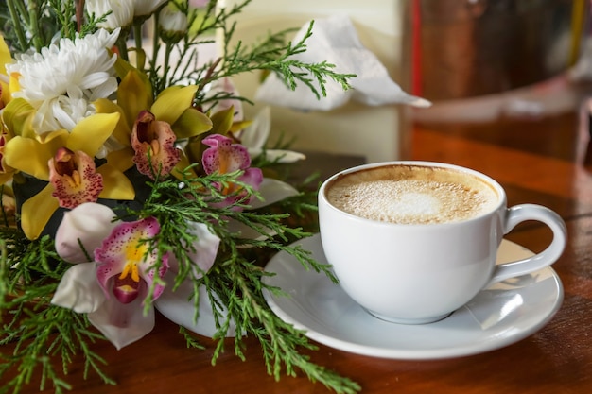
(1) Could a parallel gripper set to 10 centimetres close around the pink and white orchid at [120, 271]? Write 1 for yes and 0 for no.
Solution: 1
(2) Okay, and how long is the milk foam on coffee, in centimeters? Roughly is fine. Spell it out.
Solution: nine centimetres
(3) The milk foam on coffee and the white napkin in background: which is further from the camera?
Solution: the white napkin in background
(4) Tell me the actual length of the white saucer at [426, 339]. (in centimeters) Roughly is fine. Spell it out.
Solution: fifteen centimetres
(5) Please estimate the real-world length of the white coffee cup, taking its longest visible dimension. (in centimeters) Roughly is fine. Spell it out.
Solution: twelve centimetres
